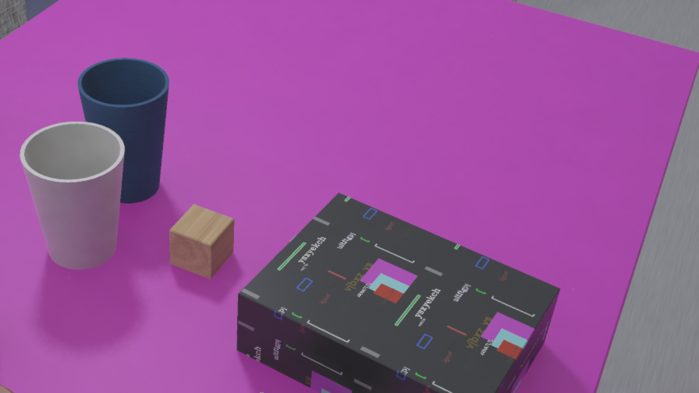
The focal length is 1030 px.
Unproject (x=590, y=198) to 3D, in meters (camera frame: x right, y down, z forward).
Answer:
(0.222, 0.002, 0.955)

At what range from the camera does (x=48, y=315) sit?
2.571 feet

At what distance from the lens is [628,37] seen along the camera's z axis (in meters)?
1.198

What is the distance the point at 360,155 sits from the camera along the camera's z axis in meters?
0.975

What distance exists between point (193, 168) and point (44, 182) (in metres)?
0.198

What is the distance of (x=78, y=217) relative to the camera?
0.782m

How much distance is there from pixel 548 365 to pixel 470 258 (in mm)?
101

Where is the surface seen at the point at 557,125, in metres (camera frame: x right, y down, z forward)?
(0.210, -0.071, 1.043)

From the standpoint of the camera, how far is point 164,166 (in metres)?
0.937

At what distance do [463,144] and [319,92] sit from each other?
0.160 m

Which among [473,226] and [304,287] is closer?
[304,287]

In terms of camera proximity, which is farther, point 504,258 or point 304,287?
point 504,258

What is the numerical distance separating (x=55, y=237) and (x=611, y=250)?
0.466 meters

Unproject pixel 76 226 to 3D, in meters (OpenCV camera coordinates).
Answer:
(-0.208, 0.023, 0.789)

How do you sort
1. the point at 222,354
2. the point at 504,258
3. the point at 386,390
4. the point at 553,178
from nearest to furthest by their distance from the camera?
the point at 386,390 → the point at 222,354 → the point at 504,258 → the point at 553,178

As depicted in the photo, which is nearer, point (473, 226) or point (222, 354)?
point (222, 354)

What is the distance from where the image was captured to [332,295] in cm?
74.1

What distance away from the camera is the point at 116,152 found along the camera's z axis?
31.71 inches

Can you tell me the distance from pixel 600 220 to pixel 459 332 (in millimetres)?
266

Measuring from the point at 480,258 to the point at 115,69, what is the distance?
1.136ft

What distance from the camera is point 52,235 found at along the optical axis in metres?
0.802

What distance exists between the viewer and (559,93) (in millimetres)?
1092

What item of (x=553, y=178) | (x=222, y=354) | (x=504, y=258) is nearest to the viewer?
(x=222, y=354)
